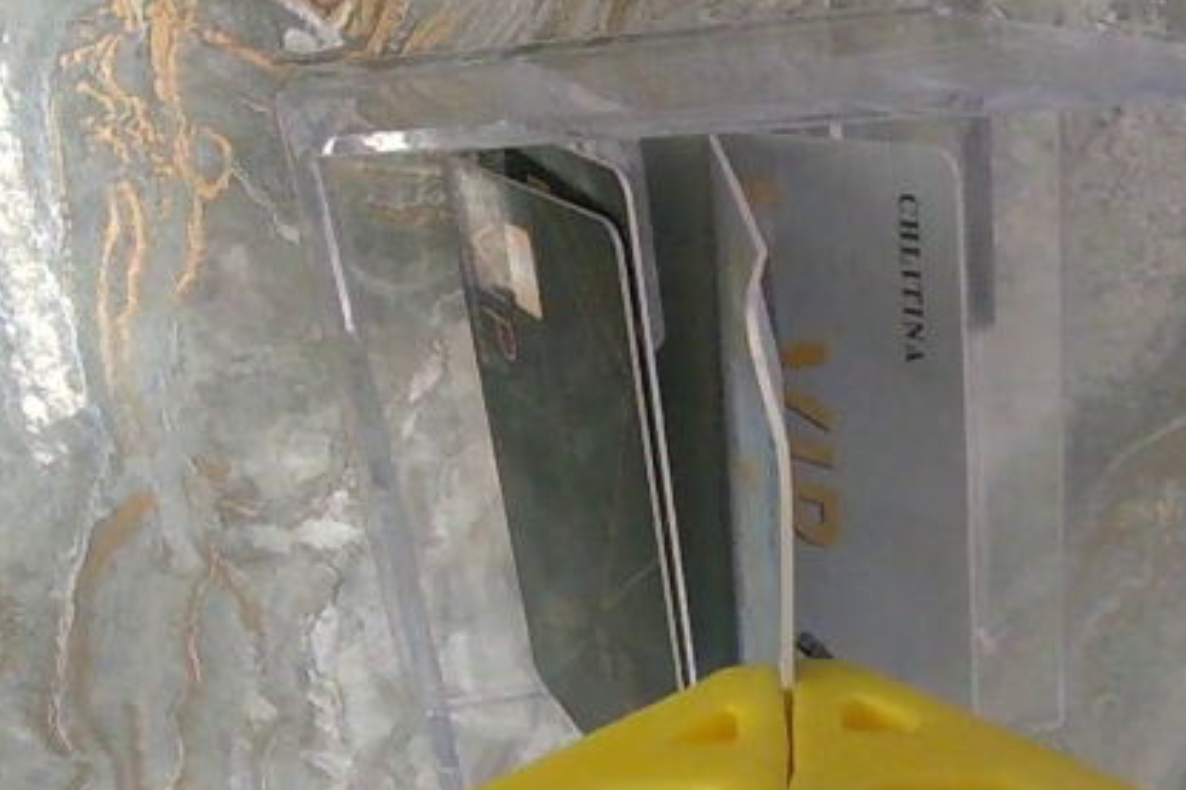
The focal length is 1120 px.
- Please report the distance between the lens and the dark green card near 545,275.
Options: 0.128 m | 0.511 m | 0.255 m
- 0.128 m
